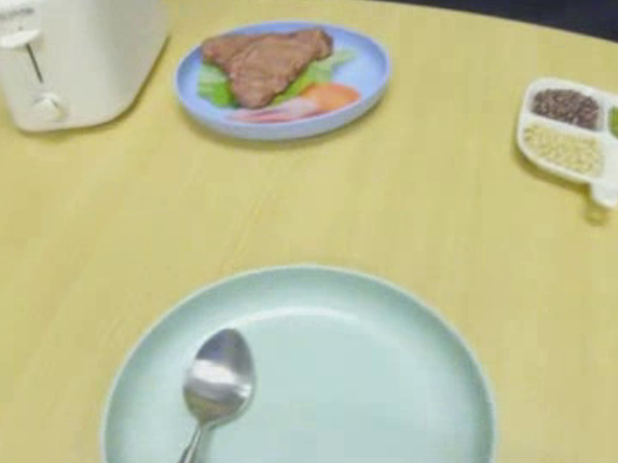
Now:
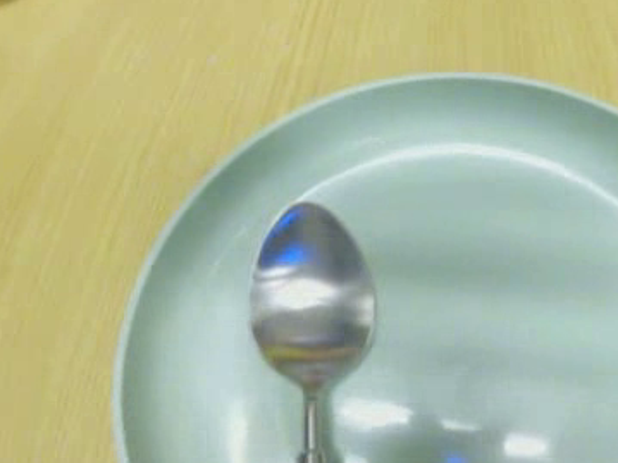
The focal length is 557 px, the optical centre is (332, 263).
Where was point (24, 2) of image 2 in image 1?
[70, 144]
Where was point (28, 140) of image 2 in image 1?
[64, 258]
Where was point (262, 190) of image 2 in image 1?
[206, 318]
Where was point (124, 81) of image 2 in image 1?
[133, 232]
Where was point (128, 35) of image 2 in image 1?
[140, 196]
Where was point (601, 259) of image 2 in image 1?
[390, 383]
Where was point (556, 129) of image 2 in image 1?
[379, 305]
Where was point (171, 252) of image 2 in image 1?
[147, 346]
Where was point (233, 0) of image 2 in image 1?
[213, 184]
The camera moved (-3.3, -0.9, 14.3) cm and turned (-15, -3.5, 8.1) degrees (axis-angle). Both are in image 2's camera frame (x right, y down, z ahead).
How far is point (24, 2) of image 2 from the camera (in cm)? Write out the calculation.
Match in image 1: (70, 144)
Lens distortion: too large to triangulate
Depth by eye: about 29.2 cm
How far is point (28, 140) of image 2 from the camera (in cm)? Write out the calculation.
Match in image 1: (64, 258)
Lens distortion: too large to triangulate
Depth by eye: about 22.6 cm
